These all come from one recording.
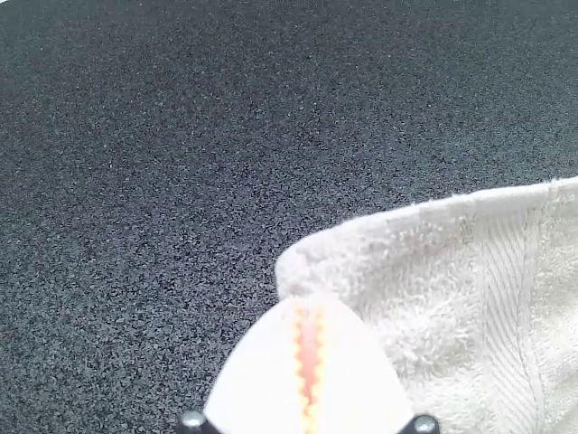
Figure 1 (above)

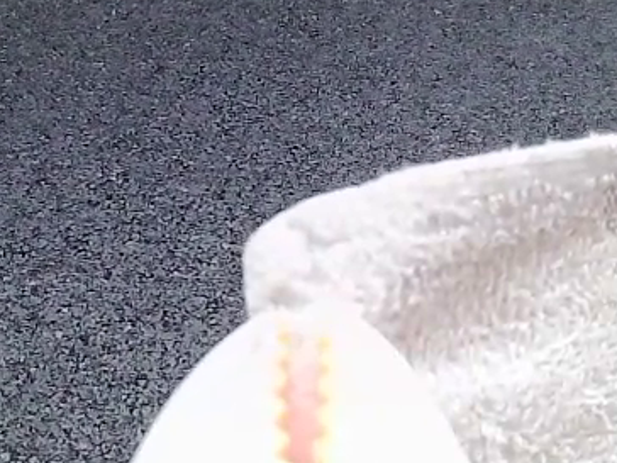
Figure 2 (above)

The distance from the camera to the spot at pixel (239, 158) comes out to 11 in.
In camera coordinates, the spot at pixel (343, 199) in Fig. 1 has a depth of 10 in.
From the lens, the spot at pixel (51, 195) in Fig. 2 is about 11 in away.
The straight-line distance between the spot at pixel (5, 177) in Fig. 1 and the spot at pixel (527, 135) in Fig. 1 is 13 in.
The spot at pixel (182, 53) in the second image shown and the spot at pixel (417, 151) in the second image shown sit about 3 in from each other.
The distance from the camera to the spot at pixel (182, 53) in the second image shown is 12 in.
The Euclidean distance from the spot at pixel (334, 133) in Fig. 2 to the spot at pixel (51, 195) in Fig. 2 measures 4 in.
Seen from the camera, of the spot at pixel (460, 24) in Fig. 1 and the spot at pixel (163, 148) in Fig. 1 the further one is the spot at pixel (460, 24) in Fig. 1.
